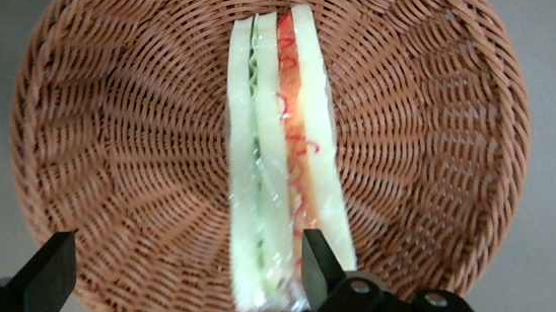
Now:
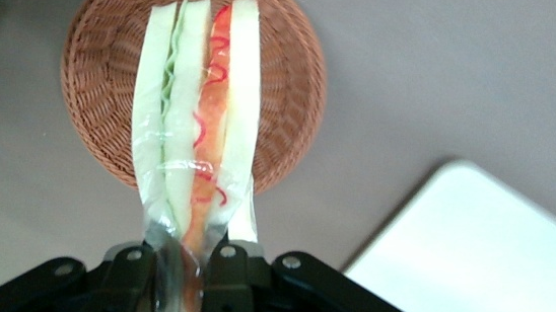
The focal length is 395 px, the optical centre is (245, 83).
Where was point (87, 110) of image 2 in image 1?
[59, 199]
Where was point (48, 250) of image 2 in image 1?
out of view
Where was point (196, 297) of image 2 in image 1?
out of view
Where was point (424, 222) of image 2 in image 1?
out of view
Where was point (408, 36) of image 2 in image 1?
out of view
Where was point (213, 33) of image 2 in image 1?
moved
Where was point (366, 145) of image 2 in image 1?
[543, 253]
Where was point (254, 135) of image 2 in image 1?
moved
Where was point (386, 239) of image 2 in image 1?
out of view
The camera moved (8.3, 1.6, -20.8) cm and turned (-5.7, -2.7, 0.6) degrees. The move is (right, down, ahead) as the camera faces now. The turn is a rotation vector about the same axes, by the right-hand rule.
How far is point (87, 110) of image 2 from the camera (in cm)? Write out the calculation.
Same point in image 1: (59, 199)
Lens distortion: small
With the camera's turn undone = (59, 199) rotated by (5.7, 2.7, -0.6) degrees = (86, 157)
Parallax in y = 157 - 110 = 47 px
Pixels from centre = 157 - 83 = 74 px
Depth = (focal length × move down - pixels from centre × move ahead) / parallax = (395 × 1.6 - 74 × (-20.8)) / 47 = (632 - (-1539.2)) / 47 = 2171.2 / 47 = 46.2 cm
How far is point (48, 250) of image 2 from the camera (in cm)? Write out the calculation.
Same point in image 1: out of view, so can't triangulate
Estimated depth ≈ 56.8 cm
